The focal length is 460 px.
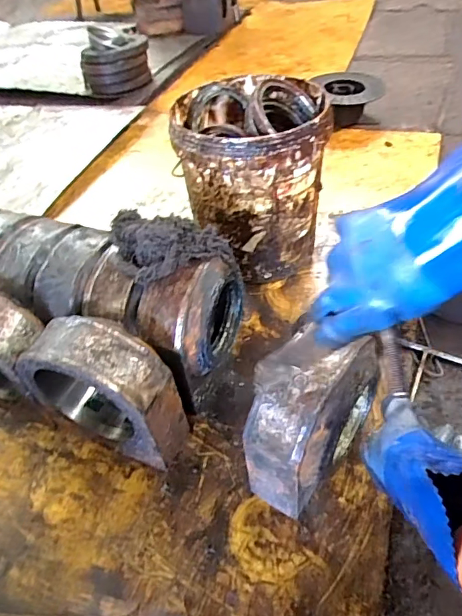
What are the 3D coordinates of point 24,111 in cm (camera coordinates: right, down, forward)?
(-78.1, -74.3, 173.6)

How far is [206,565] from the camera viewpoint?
64.1 cm

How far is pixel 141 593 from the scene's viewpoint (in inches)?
24.59

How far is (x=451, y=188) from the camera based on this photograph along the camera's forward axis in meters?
0.29

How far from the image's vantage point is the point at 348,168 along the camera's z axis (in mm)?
1401

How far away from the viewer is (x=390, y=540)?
0.65m

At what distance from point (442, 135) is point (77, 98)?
1318mm

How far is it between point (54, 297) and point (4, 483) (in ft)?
1.03

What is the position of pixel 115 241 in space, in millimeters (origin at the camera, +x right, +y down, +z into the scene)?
(-185, -106, 735)

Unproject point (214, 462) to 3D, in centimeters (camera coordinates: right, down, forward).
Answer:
(-2.8, 25.1, 74.5)

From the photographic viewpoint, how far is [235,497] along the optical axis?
0.70 metres

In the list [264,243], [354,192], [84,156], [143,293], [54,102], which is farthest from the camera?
[54,102]

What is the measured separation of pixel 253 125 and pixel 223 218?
0.18 metres

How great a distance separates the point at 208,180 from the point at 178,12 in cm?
208.4

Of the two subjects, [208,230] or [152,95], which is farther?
[152,95]

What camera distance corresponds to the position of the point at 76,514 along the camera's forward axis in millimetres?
704

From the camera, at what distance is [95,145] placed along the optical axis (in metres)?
1.56

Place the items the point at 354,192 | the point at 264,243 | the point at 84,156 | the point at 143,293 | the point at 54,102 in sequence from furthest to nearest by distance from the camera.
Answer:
1. the point at 54,102
2. the point at 84,156
3. the point at 354,192
4. the point at 264,243
5. the point at 143,293

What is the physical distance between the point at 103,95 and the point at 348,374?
5.495 feet

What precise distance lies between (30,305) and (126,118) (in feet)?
3.63

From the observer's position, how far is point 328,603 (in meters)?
0.60

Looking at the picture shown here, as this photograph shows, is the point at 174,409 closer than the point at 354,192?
Yes

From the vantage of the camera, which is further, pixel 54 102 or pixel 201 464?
pixel 54 102
